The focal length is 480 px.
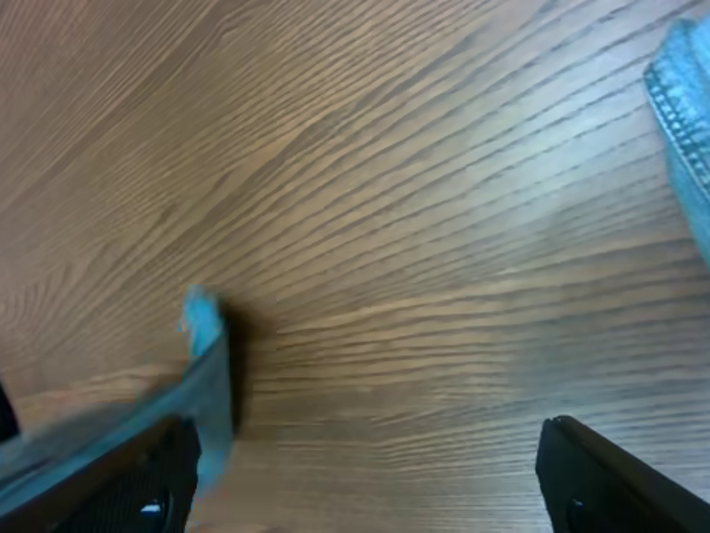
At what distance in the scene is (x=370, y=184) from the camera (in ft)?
0.94

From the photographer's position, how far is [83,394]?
54.5cm

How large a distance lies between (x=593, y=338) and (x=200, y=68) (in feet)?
1.00

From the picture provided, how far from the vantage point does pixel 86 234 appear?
0.47 m

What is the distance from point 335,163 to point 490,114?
3.91 inches

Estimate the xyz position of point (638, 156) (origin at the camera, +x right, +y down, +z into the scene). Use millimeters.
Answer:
(126, -49, 209)

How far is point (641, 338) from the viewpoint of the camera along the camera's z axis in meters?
0.23

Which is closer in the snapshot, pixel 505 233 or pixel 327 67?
pixel 505 233

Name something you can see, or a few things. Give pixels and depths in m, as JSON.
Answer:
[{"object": "held denim", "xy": [204, 376], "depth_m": 0.386}]

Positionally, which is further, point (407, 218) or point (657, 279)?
point (407, 218)

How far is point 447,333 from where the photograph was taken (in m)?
0.28

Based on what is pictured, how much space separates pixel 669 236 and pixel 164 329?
1.269ft

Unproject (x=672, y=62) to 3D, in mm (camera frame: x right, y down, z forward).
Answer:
(114, -73, 167)

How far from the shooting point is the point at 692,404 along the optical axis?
0.22 metres

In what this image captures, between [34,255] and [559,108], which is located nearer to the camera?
[559,108]

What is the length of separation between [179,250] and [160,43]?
6.18 inches

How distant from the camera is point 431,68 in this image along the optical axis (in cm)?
25.1

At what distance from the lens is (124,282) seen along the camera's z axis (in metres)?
0.45
